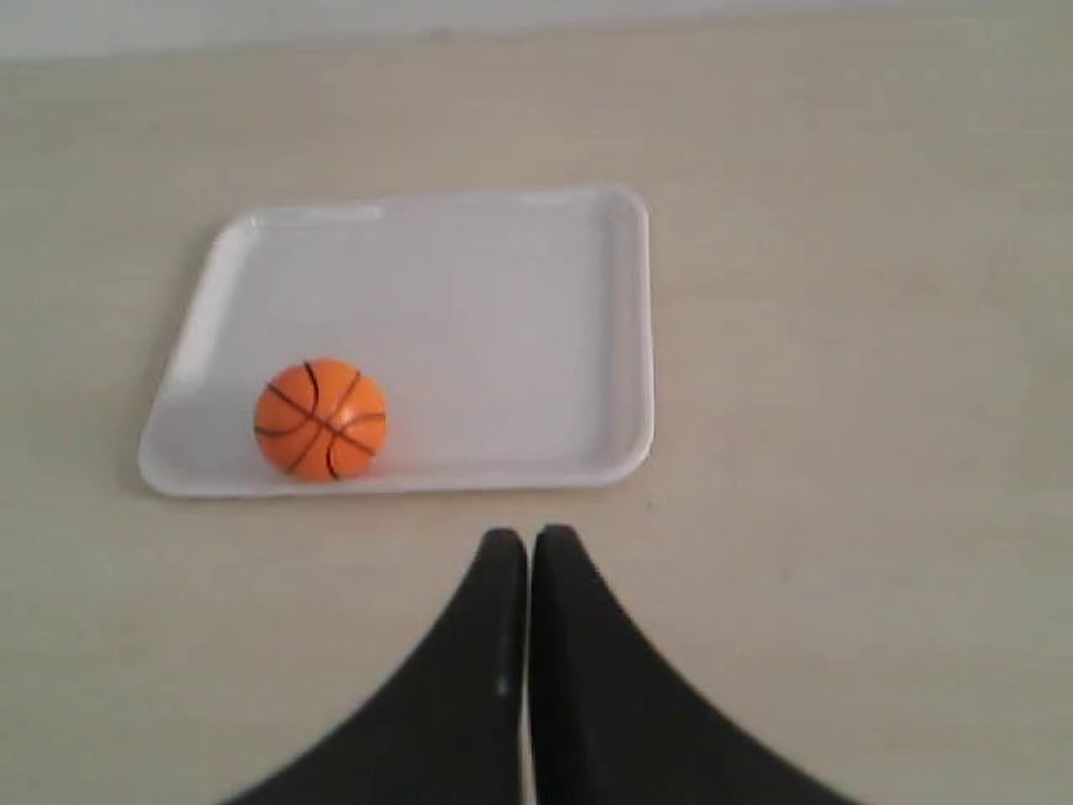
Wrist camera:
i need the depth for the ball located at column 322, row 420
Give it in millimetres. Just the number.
362
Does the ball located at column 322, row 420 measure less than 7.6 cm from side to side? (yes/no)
Yes.
